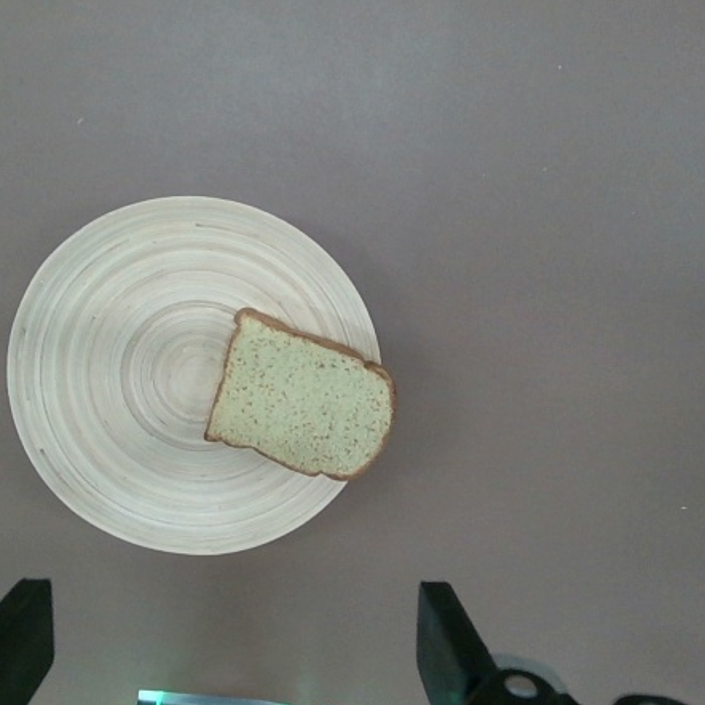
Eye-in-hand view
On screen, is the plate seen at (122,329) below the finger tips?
No.

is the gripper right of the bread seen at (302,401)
No

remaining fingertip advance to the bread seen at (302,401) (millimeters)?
Roughly 329 millimeters ahead of the tips.

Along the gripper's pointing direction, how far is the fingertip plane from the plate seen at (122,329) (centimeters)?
Looks like 34.7 centimeters.

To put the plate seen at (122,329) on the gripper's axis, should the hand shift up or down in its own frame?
Move the gripper up.

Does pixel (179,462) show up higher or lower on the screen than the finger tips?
In the picture, pixel (179,462) appears higher than the finger tips.

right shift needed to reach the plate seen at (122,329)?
No

